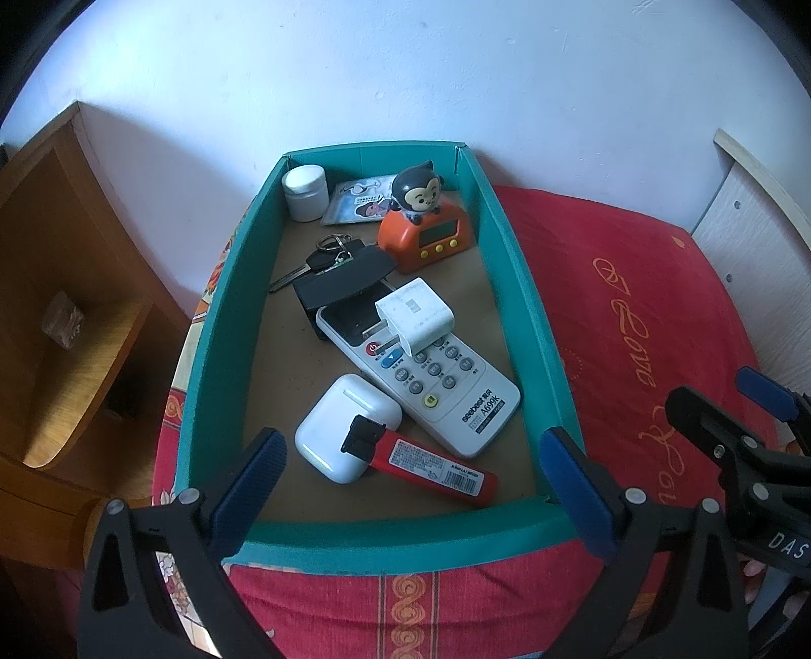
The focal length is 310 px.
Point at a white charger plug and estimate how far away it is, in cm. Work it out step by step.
Pixel: (416, 320)
Edges: (388, 294), (423, 348)
Size in the image = √((423 - 388)² + (348 - 294)²) = 64 px
Physical size ≈ 3.4 cm
Depth = focal length × physical size / size in the image = 310 × 3.4 / 64 = 16.5 cm
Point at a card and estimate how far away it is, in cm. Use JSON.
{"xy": [355, 203], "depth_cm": 25.3}
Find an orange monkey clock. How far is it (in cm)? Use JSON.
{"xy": [426, 228], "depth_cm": 20.0}
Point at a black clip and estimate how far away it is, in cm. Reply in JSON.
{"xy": [345, 284], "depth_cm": 17.3}
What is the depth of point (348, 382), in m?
0.158
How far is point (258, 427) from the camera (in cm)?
16.4
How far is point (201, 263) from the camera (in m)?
0.401
